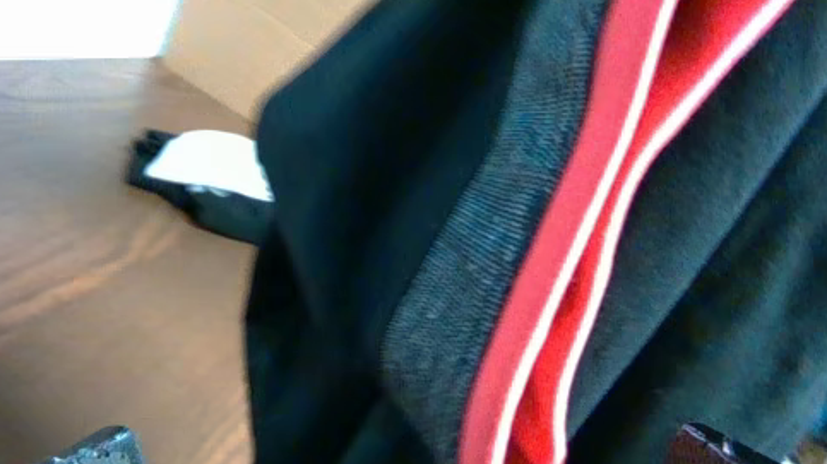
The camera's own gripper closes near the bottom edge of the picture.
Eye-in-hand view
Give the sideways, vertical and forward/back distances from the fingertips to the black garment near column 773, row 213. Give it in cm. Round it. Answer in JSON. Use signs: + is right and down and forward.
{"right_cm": 9, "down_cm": -2, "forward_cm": 5}
